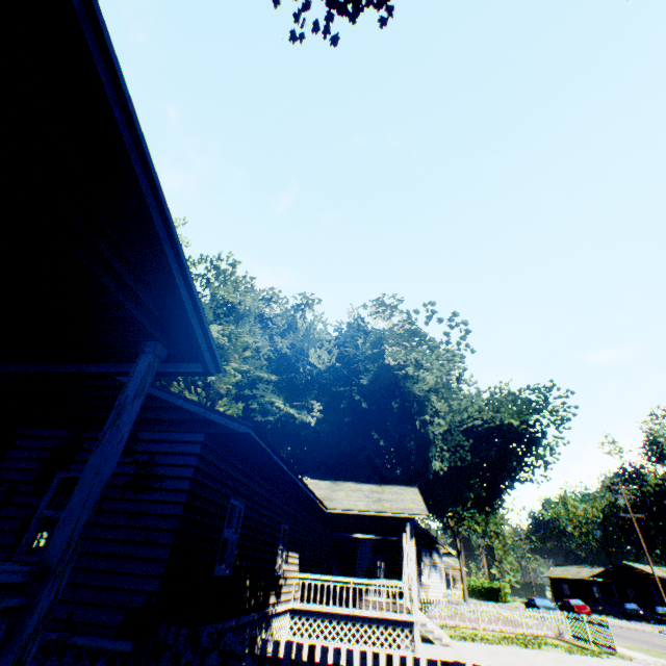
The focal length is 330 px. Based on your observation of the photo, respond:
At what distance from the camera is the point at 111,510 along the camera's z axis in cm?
660

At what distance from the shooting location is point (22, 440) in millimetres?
7805

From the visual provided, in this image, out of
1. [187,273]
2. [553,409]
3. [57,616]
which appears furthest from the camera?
[553,409]

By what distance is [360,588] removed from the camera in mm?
24250

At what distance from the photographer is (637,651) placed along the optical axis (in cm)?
1642

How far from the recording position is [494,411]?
22688 millimetres

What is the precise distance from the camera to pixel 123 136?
3137 mm

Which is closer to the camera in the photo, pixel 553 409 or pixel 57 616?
pixel 57 616

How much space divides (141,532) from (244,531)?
354 cm

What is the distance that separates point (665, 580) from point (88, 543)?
71789 mm

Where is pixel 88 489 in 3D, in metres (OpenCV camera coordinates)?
(-2.44, 1.56, 3.33)

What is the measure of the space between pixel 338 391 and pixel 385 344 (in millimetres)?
4799

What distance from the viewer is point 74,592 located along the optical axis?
586cm

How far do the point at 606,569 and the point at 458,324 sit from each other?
55.9 metres

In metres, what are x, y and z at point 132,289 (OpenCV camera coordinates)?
(-2.36, -0.51, 3.92)

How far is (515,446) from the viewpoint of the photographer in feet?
72.5

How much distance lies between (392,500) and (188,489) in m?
12.3

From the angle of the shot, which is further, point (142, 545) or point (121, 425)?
point (142, 545)

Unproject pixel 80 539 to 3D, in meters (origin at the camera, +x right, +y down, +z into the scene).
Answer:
(-2.42, 1.98, 3.20)

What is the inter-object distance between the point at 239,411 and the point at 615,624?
41.8m

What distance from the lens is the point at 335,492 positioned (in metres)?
17.5

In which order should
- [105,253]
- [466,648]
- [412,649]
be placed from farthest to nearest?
1. [466,648]
2. [412,649]
3. [105,253]

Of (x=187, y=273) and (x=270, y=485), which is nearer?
(x=187, y=273)
